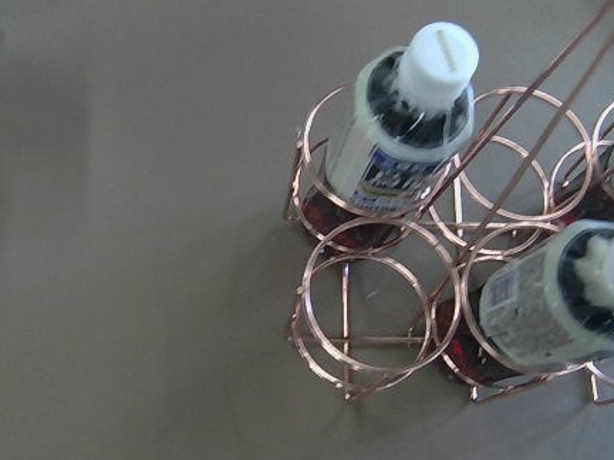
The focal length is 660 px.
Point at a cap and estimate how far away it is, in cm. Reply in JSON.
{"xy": [438, 66], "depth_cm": 30.2}
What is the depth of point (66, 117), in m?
0.476
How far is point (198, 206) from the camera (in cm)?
46.7
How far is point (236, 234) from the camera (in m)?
0.464
